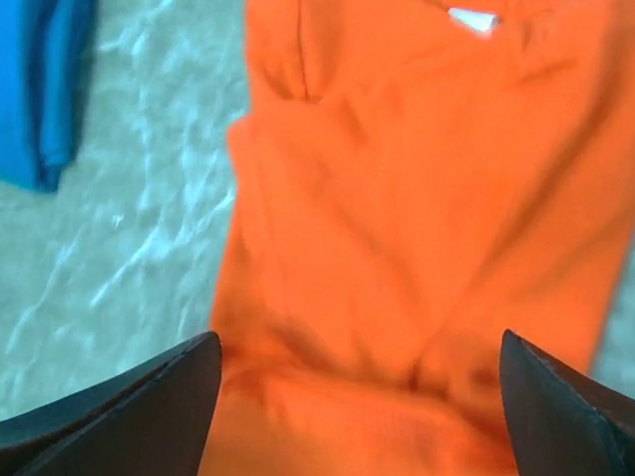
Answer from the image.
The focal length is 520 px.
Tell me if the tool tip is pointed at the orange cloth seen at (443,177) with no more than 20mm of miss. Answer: no
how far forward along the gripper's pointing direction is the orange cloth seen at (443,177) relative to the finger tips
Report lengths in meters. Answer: 0.128
